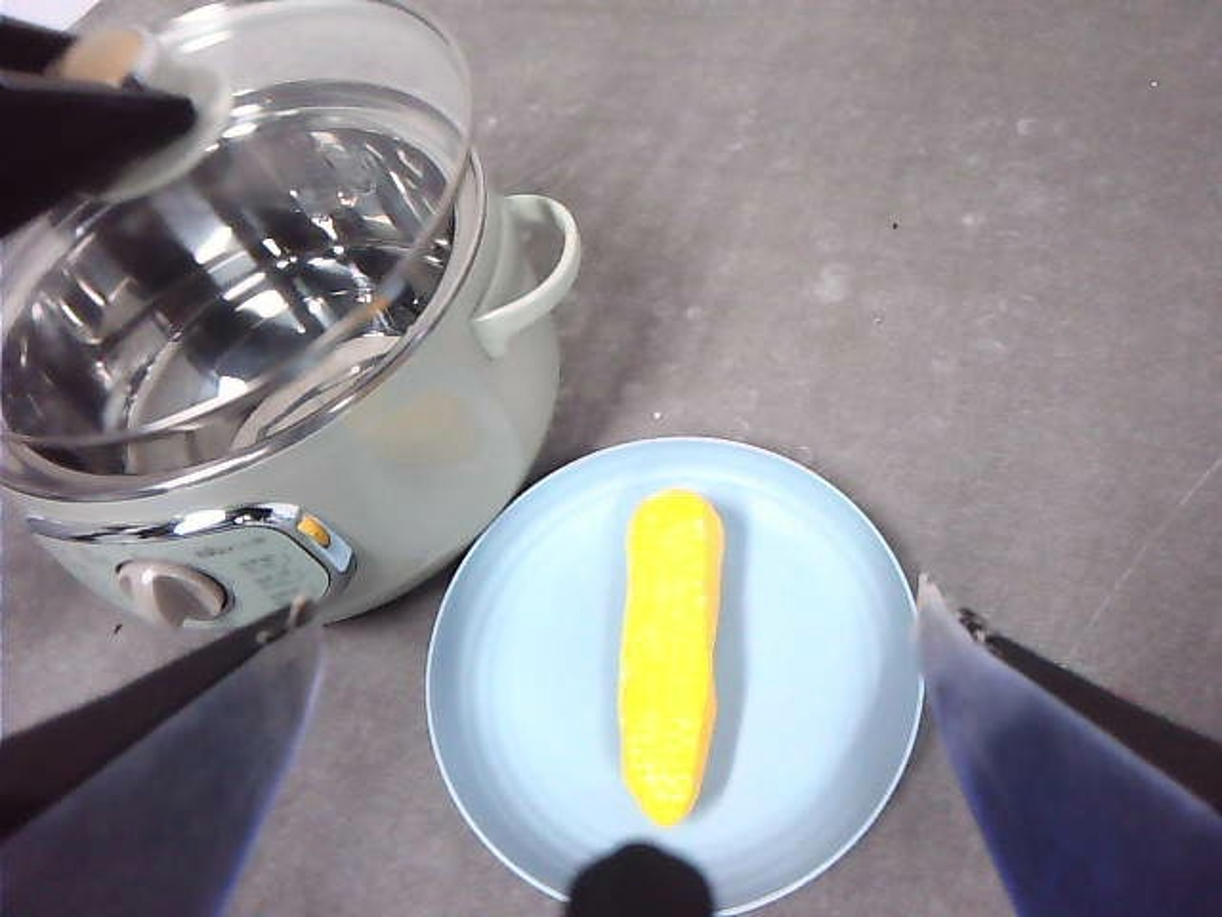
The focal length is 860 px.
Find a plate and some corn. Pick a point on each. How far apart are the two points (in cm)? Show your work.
Plate: at (821, 575), depth ≈ 37.2 cm
Corn: at (673, 652), depth ≈ 33.2 cm
Offset in the image plane ≈ 7.1 cm
Depth offset = 37.2 - 33.2 = 4.0 cm
Distance = sqrt(offset in the image plane^2 + depth offset^2) = sqrt(7.1^2 + 4.0^2) = 8.1 cm
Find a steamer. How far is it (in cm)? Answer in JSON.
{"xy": [461, 440], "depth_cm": 35.3}
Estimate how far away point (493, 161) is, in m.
0.587
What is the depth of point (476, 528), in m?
0.388
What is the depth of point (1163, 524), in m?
0.364
